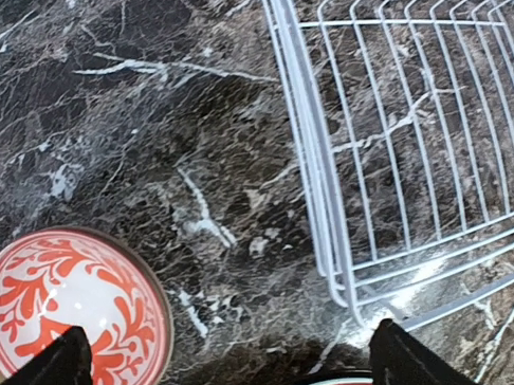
Which way, right or left, should you tell someone standing in front of the camera and facing it to turn so the orange-patterned bowl @ (57,279) is straight ahead?
Answer: right
Sliding the orange-patterned bowl @ (57,279) straight sideways out of the frame, which way is the longer trip, left or right?
Answer: right
Would a small pan to the left move the dish rack @ (424,55) closer to the edge of the picture?
Answer: yes
